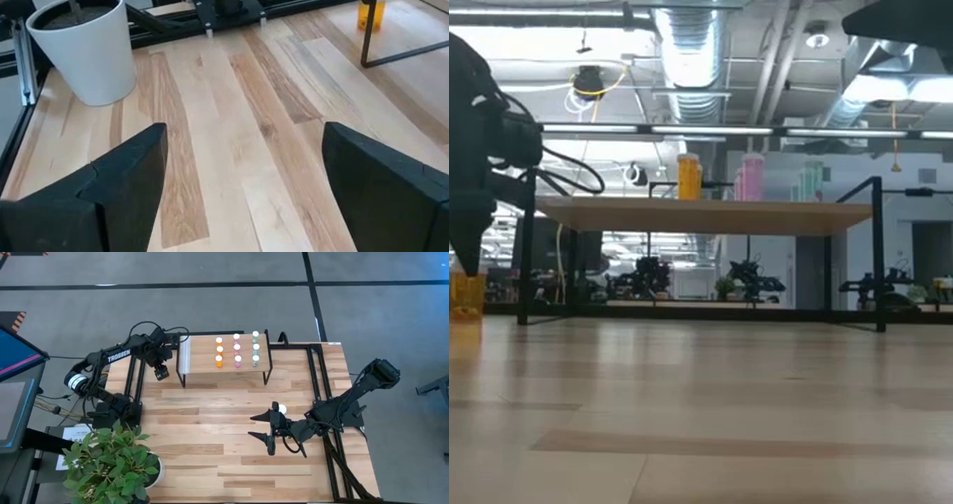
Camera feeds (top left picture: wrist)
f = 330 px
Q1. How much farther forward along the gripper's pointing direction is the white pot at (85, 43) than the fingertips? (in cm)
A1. About 32.6 cm along the axis.

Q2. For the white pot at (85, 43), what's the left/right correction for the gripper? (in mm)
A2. Should be 183 mm to the left.

